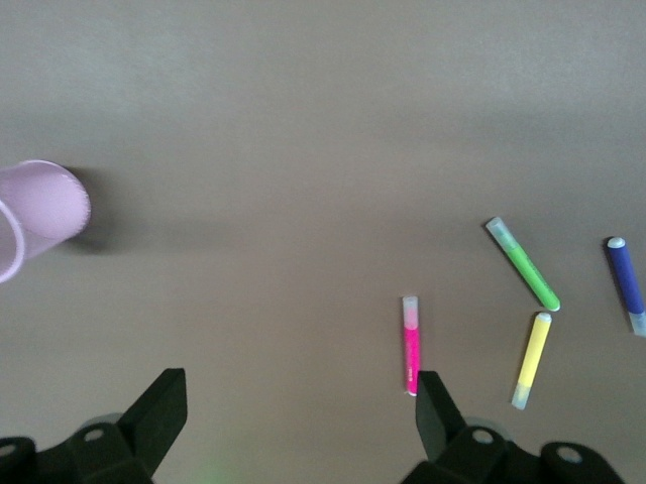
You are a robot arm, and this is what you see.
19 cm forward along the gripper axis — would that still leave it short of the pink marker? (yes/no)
Yes.
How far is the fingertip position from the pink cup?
roughly 29.9 cm
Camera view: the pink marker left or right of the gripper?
Right!
